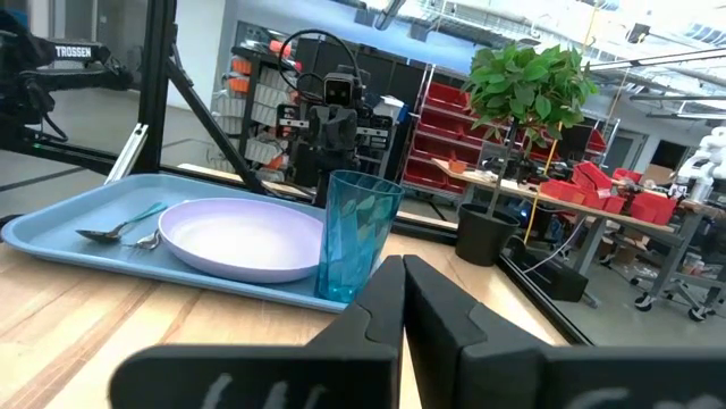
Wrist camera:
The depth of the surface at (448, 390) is 63 mm.
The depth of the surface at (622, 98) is 4803 mm.
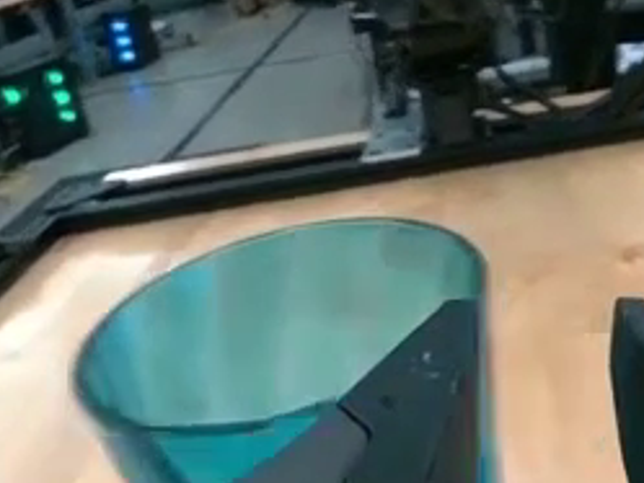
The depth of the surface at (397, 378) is 83 mm.
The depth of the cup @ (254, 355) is 223 mm.
